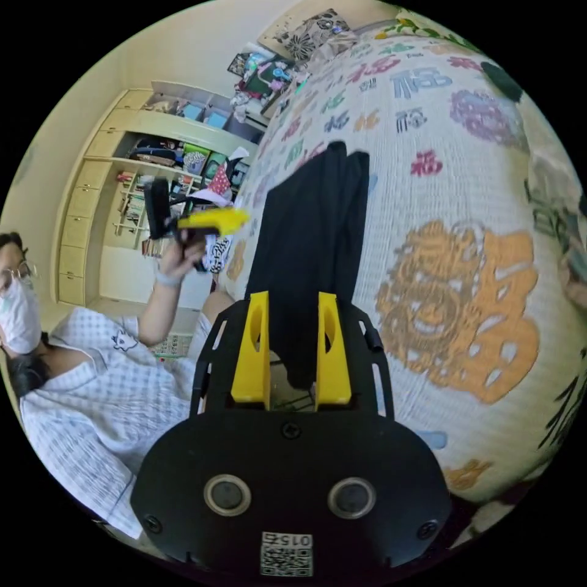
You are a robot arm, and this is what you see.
The estimated depth of the spot at (277,183) from the camera is 411 millimeters.
The camera sees the spot at (431,373) at a depth of 112 millimeters.
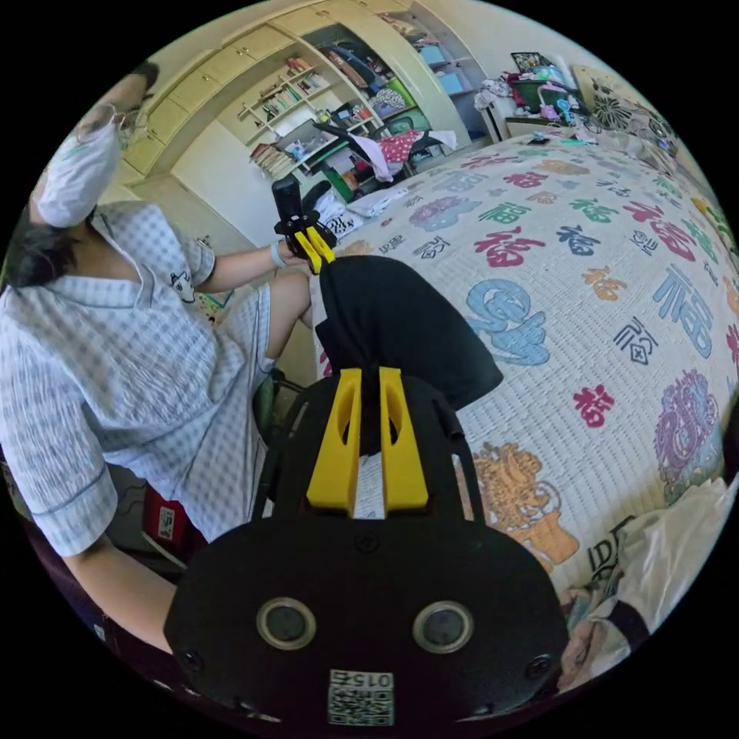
The estimated depth of the spot at (224,454) from the camera is 280 millimeters.
The camera sees the spot at (230,456) at a depth of 286 millimeters.
